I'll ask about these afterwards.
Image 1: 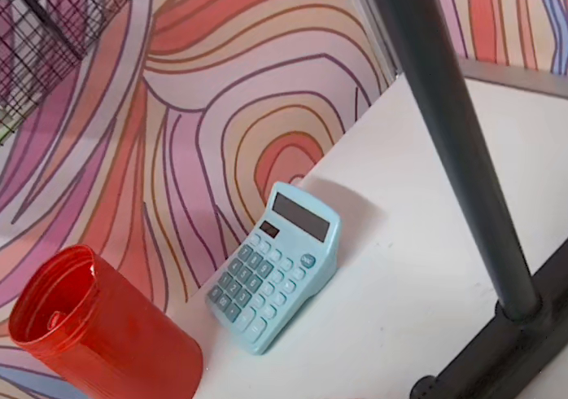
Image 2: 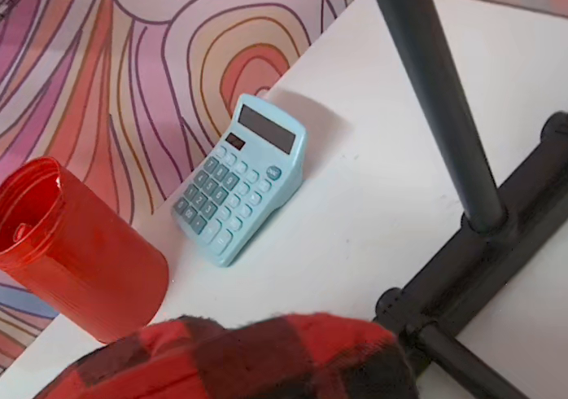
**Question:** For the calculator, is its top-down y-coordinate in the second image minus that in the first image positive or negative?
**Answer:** negative

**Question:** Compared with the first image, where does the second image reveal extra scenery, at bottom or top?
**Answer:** bottom

